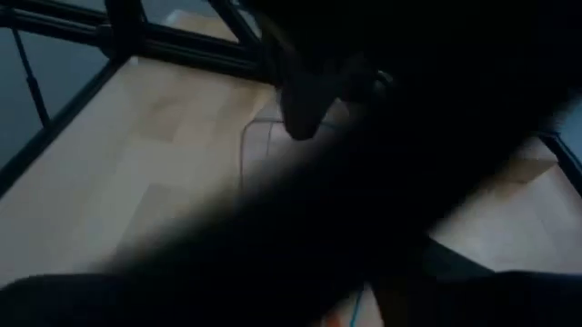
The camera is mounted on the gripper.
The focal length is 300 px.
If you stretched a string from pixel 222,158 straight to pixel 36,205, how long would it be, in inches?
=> 7.2
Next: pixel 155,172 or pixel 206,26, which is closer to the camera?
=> pixel 155,172
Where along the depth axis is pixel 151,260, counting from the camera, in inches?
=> 10.4
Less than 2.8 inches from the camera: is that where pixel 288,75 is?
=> No.
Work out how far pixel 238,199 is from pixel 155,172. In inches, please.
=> 3.9
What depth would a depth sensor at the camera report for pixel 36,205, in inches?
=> 10.8
